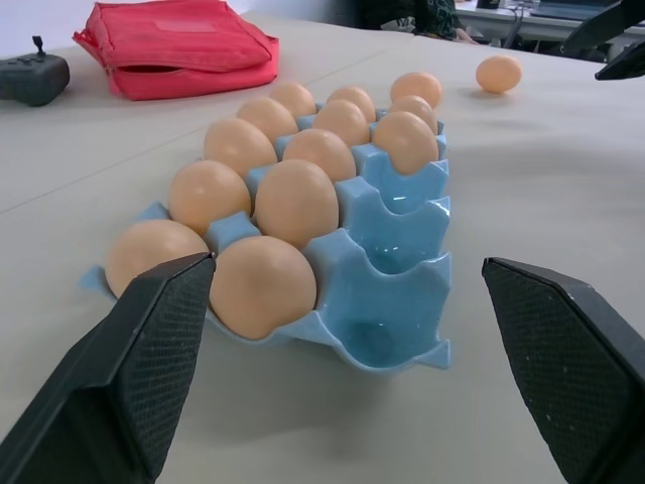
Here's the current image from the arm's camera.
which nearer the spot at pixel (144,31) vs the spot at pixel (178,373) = The spot at pixel (178,373)
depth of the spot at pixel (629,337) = 6.2 cm
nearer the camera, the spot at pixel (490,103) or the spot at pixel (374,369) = The spot at pixel (374,369)
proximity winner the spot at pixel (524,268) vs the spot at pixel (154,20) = The spot at pixel (524,268)
